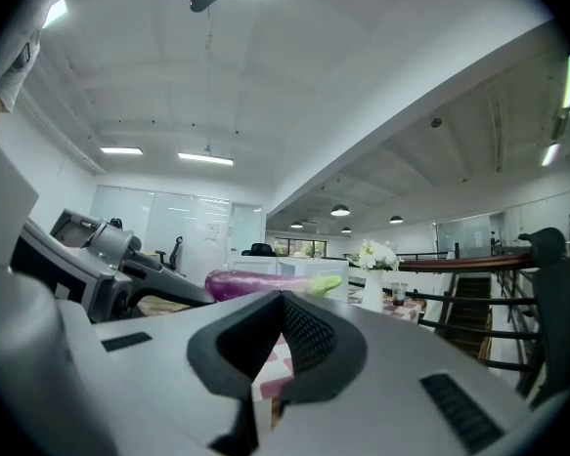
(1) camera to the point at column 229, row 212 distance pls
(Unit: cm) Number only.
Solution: 405.4
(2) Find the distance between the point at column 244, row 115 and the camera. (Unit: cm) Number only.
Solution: 250.1
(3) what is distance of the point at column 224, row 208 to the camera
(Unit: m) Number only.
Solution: 4.021
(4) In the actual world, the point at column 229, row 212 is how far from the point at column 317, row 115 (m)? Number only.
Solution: 3.247
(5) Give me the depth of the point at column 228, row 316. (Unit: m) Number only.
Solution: 0.068
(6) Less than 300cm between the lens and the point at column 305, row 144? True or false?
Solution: true
